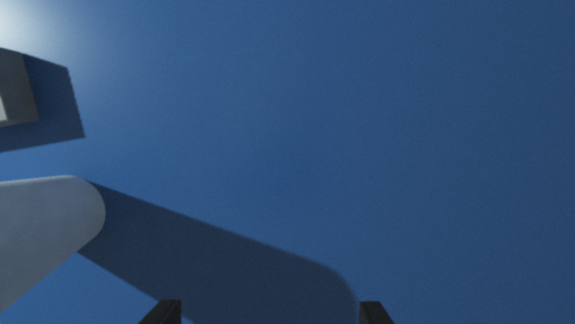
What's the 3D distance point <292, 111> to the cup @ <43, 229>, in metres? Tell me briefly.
A straight line from point <292, 111> to the cup @ <43, 229> would be 0.157 m long.
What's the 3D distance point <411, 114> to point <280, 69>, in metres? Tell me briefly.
A straight line from point <411, 114> to point <280, 69> would be 0.095 m long.
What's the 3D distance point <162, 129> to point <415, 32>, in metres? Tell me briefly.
A straight line from point <162, 129> to point <415, 32> would be 0.184 m long.
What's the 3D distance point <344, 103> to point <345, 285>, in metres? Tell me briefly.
A straight line from point <344, 103> to point <345, 285> would be 0.133 m long.
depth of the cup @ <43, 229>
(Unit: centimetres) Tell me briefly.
Relative to the camera, the cup @ <43, 229> sits at a depth of 16.4 cm.
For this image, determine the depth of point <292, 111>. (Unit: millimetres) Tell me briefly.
Point <292, 111> lies at roughly 217 mm from the camera.
